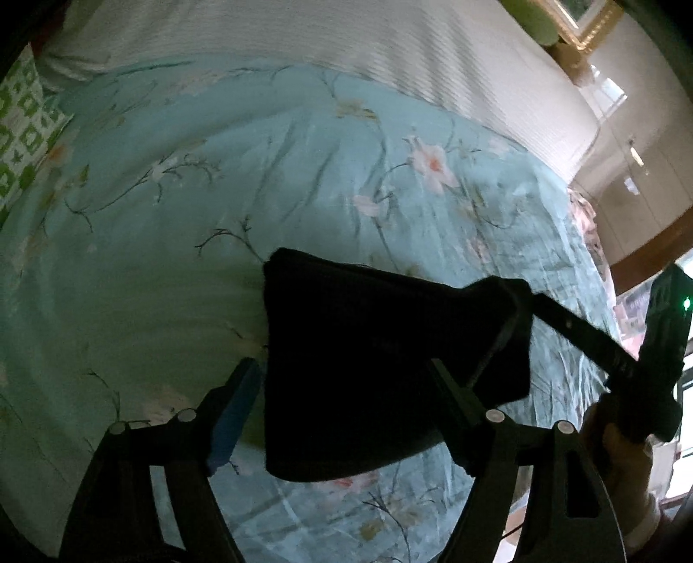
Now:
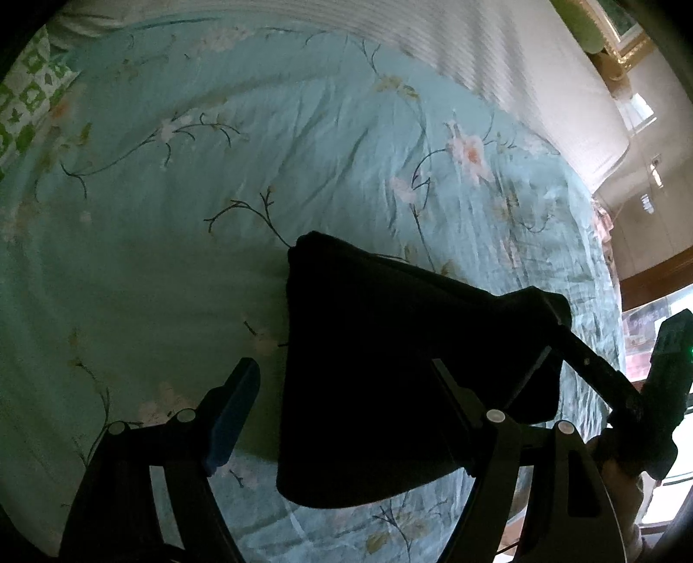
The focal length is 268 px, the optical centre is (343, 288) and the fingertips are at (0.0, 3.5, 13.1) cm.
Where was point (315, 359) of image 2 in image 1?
[292, 355]
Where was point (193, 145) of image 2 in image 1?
[180, 183]
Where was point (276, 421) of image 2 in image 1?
[264, 412]
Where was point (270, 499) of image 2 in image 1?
[264, 485]
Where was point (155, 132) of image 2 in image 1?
[147, 173]
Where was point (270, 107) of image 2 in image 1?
[243, 144]
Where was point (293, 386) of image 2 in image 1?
[275, 380]
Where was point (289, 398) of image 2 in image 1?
[273, 390]
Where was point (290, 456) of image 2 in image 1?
[276, 441]
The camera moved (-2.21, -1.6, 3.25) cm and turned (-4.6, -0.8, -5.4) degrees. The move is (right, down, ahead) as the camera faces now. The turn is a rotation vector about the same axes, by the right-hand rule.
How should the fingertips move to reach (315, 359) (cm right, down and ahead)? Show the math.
In image 1: (292, 355)
Lens distortion: small
Without the rotation = (292, 355) rotated by (4.6, 0.8, 5.4) degrees = (292, 328)
Shift in y = 328 - 359 = -31 px
Pixels from centre = 328 - 288 = 40 px
Depth = (focal length * move down - pixels from centre * move ahead) / shift = (268 * (-1.6) - 40 * 3.25) / (-31) = (-428.8 - 130) / (-31) = -558.8 / (-31) = 18.0 cm
Right of the camera ≈ -1.9 cm
Down from the camera ≈ 5.0 cm
Offset = (right, down, depth) - fingertips = (-1.9, 5.0, 18.0) - (0.0, 3.5, 13.1) = (-1.9, 1.5, 4.9) cm
Between the fingers? no
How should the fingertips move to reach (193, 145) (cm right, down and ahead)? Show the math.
In image 1: (180, 183)
Lens distortion: too large to triangulate
Depth ≈ 19.3 cm
Right of the camera ≈ -13.9 cm
Down from the camera ≈ -13.3 cm
Offset = (right, down, depth) - fingertips = (-13.9, -13.3, 19.3) - (0.0, 3.5, 13.1) = (-13.9, -16.8, 6.2) cm
Between the fingers? no
